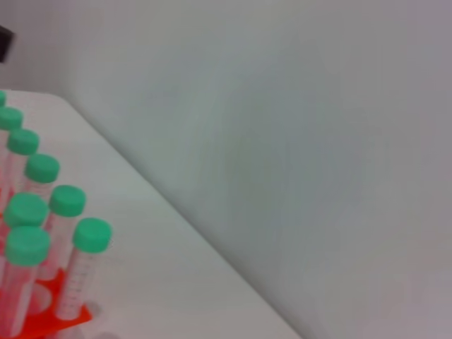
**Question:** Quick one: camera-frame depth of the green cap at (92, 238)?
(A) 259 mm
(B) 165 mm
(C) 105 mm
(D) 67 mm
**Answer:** A

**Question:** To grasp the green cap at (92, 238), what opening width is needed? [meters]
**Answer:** 0.021 m

